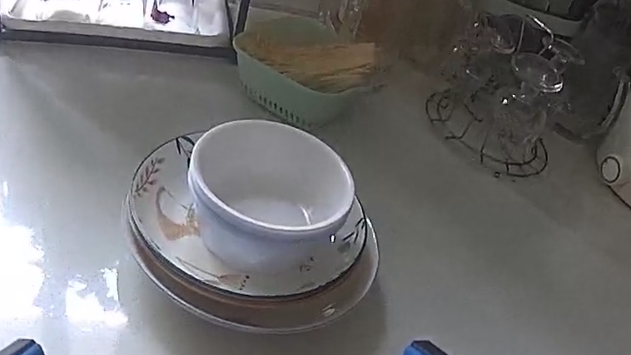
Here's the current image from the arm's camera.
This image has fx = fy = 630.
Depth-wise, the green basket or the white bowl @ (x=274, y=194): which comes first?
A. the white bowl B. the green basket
A
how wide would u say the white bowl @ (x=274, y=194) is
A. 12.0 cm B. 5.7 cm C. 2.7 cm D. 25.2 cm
A
